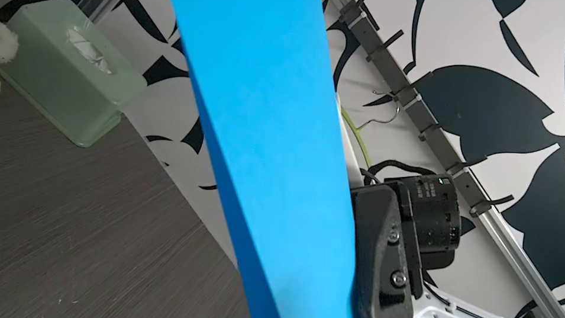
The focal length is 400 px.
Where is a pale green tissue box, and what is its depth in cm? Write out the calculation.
Pixel: (70, 72)
Endpoints: (32, 104), (101, 32)
Apparent size = √((101 − 32)² + (104 − 32)²) = 100 px
True size ≈ 15.2 cm
Distance = focal length × true size ÷ apparent size = 400 × 15.2 ÷ 100 = 60.8 cm
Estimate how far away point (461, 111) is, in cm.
68.0
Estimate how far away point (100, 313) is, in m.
0.523
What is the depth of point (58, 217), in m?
0.545
